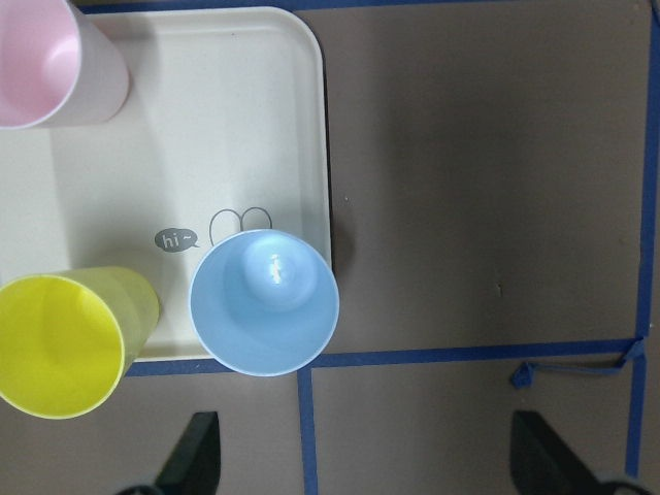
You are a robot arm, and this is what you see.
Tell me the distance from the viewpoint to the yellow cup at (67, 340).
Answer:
It's roughly 27.8 cm from the lens.
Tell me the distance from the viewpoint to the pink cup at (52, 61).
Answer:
It's roughly 27.2 cm from the lens.
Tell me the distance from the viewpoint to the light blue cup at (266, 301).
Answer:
It's roughly 30.0 cm from the lens.
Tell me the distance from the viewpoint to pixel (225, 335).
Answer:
It's roughly 26.5 cm from the lens.
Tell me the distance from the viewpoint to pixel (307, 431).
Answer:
It's roughly 33.0 cm from the lens.
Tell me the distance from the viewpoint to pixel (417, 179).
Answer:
It's roughly 30.5 cm from the lens.
